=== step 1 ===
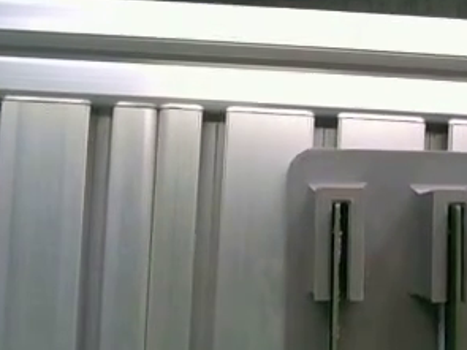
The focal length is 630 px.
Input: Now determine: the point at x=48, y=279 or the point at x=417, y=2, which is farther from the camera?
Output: the point at x=417, y=2
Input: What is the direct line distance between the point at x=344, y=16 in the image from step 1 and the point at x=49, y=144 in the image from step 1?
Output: 11.4cm
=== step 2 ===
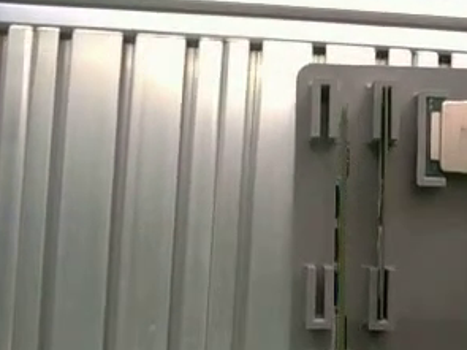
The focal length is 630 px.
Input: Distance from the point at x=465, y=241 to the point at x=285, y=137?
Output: 12.9cm
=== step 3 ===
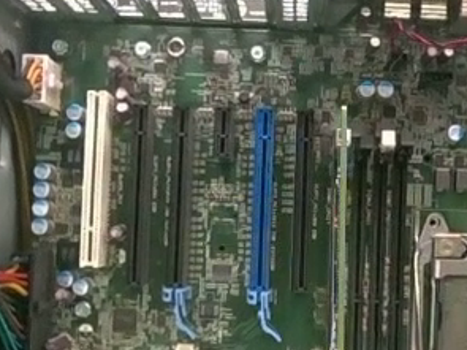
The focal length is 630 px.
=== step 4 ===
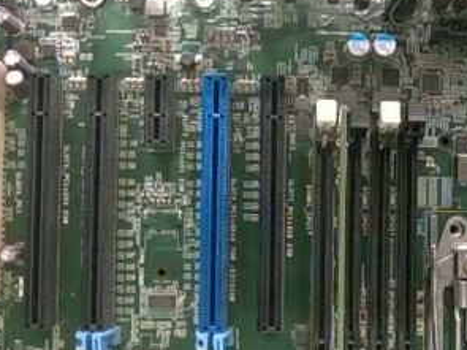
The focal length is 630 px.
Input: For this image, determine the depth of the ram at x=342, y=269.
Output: 22.0cm
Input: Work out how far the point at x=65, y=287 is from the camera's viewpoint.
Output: 23.3cm
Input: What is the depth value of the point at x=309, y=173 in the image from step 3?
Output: 31.7cm
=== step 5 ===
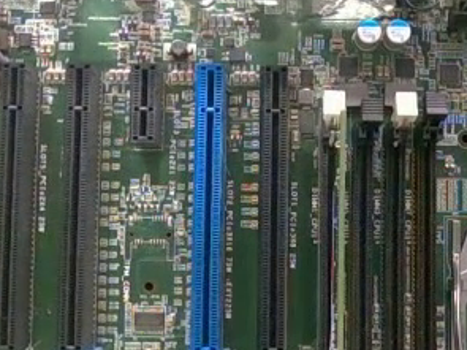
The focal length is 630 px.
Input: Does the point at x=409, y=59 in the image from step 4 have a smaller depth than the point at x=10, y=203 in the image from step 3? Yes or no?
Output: yes
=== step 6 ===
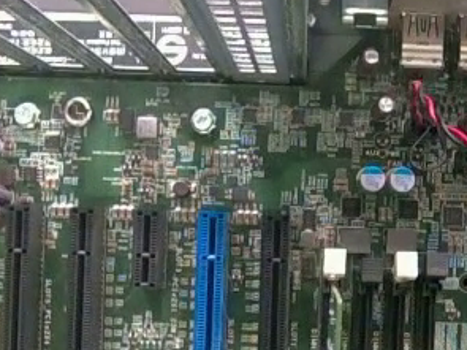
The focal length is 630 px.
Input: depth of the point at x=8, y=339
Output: 20.8cm
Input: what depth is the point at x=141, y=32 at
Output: 16.5cm
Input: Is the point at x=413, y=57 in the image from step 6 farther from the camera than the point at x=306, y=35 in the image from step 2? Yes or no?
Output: no
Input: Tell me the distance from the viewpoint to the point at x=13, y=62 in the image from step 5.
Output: 20.8cm
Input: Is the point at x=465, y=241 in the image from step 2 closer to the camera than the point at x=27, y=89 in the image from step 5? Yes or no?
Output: no
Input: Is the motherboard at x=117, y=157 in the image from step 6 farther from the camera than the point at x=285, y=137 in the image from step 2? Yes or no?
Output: no
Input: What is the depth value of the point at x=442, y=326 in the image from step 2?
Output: 36.4cm
